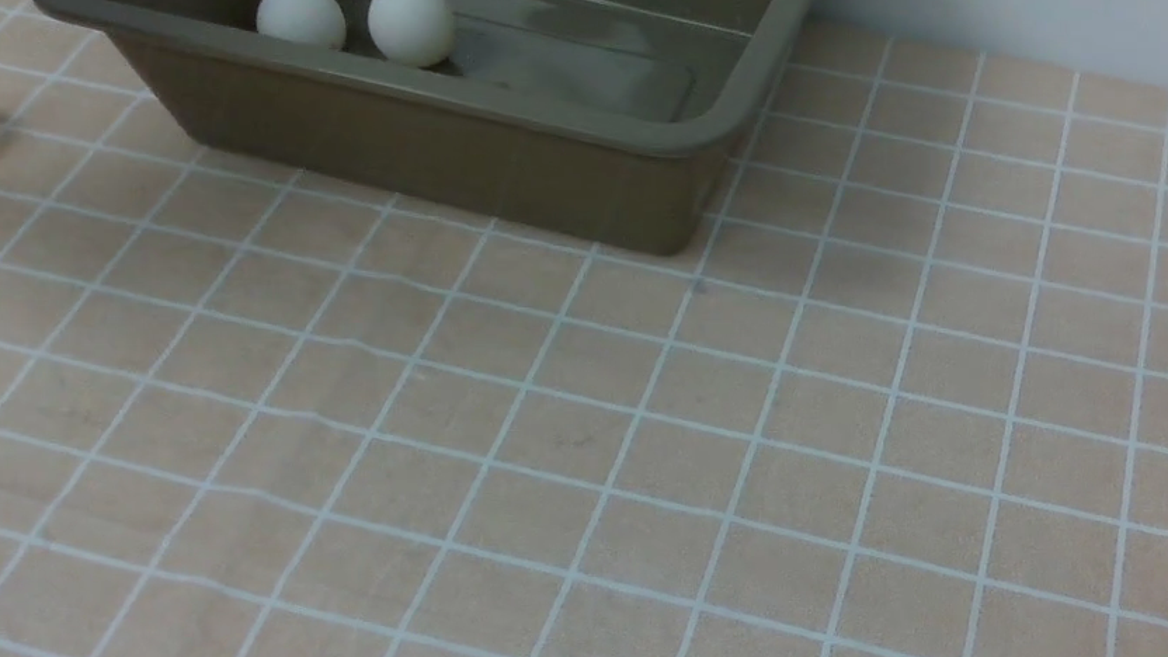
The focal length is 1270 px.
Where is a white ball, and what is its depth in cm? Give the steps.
Position in the image: (412, 23)
Edges: (368, 22), (455, 22)
Apparent span = 455 - 368 = 87 px
Real span ≈ 4.0 cm
Distance from the camera = focal length * real span / apparent span = 1270 * 4.0 / 87 = 58.4 cm
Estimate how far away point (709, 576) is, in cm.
46.5
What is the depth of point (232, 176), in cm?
58.5
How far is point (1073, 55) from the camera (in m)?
0.653
